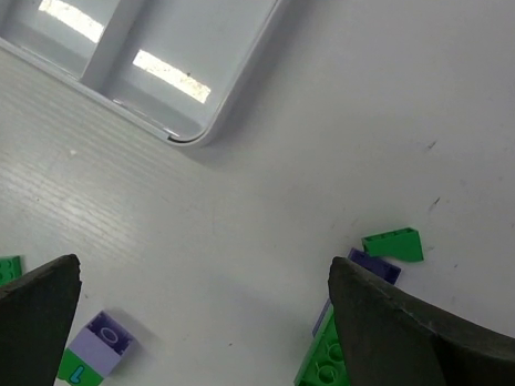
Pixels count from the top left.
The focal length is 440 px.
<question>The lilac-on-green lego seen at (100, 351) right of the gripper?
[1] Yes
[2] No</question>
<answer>[2] No</answer>
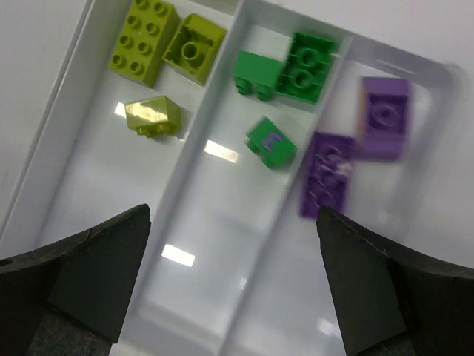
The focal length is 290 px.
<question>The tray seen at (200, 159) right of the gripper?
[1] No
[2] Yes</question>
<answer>[1] No</answer>
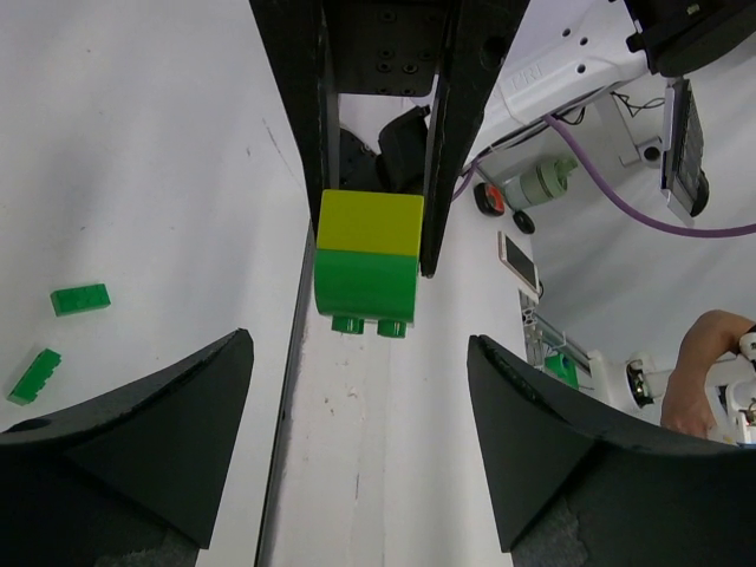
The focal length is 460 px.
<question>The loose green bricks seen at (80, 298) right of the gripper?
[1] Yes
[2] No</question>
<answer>[2] No</answer>
